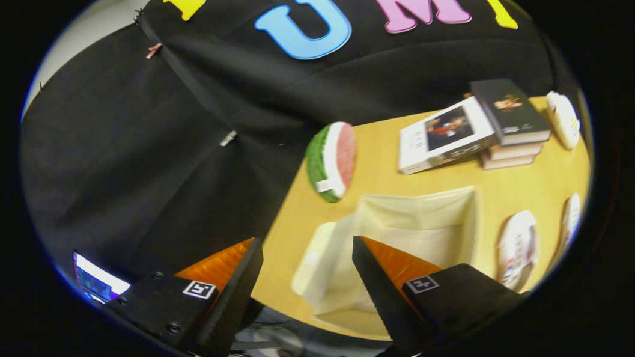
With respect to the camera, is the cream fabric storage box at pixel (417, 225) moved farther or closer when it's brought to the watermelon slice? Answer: Farther.
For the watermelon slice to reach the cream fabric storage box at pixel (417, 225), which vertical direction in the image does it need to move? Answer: Down.
